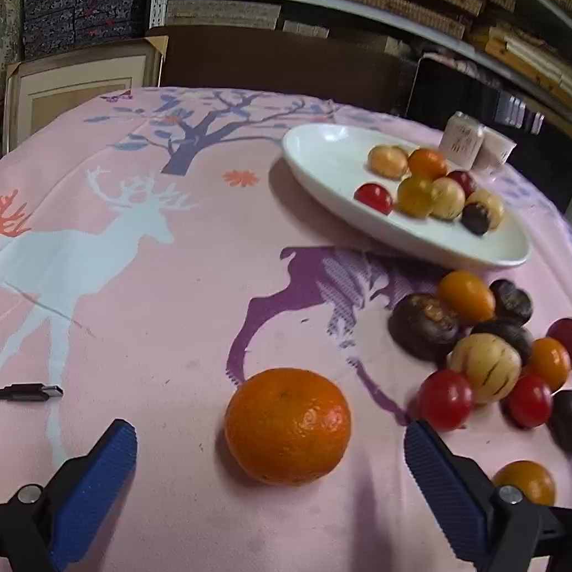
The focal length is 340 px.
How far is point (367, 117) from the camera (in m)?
0.53
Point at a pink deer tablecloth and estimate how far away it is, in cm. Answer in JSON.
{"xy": [141, 296], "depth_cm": 17.6}
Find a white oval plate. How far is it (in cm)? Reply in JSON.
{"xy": [329, 149], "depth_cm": 32.8}
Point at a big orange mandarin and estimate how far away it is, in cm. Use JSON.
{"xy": [289, 427], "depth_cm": 10.6}
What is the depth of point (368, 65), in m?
0.89
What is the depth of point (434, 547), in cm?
11.2
